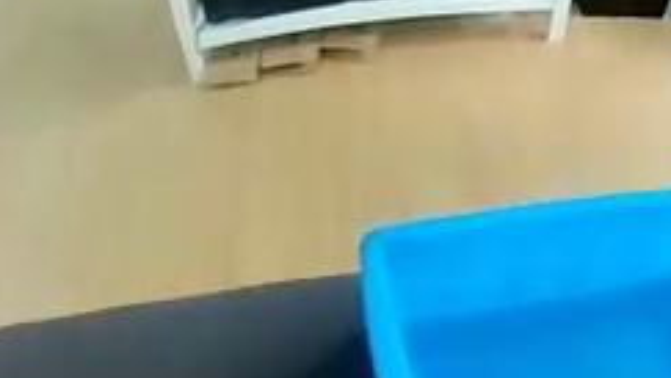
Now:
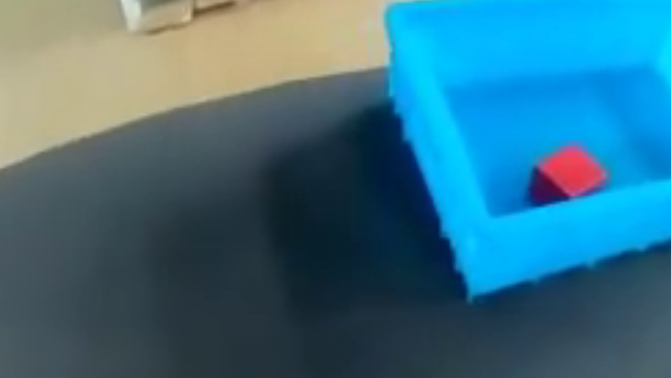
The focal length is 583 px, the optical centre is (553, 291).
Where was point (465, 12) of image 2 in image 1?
[479, 238]
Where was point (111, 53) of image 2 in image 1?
[173, 110]
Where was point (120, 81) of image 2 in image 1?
[177, 140]
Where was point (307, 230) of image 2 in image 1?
out of view
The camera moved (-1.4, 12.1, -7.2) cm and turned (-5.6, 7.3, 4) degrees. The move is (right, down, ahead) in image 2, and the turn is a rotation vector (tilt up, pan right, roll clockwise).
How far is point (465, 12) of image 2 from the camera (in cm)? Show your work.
Same point in image 1: (479, 238)
Lens distortion: too large to triangulate
Estimated depth ≈ 31.3 cm
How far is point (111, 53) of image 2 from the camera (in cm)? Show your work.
Same point in image 1: (173, 110)
Lens distortion: too large to triangulate
Estimated depth ≈ 117.9 cm
